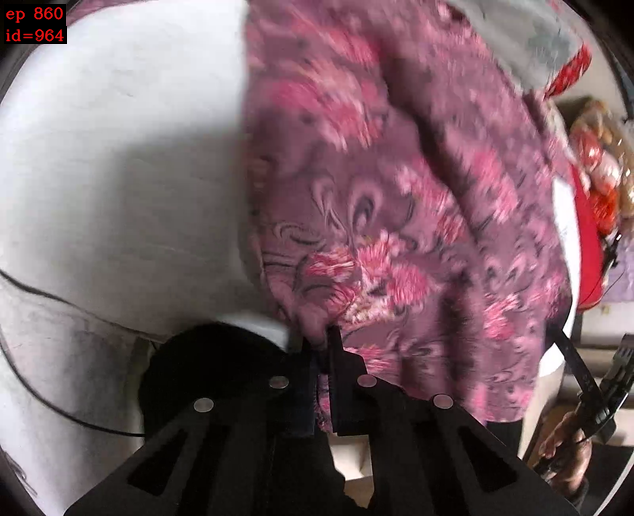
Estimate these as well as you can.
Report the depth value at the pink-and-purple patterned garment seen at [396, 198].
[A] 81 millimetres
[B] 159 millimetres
[B]
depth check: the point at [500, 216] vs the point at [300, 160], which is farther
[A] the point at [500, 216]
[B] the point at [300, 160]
[A]
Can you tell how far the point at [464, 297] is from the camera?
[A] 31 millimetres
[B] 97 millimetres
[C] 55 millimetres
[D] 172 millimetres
[D]
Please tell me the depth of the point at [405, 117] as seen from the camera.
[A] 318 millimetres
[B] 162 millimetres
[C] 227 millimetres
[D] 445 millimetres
[B]
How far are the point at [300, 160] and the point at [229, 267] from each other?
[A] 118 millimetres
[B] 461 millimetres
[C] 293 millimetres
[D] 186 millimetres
[A]
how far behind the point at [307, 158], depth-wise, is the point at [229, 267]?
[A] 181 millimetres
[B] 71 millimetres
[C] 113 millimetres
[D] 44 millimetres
[B]
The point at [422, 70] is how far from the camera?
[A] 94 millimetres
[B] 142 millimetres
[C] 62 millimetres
[B]
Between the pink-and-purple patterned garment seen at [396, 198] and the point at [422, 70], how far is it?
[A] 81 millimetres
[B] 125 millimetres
[B]
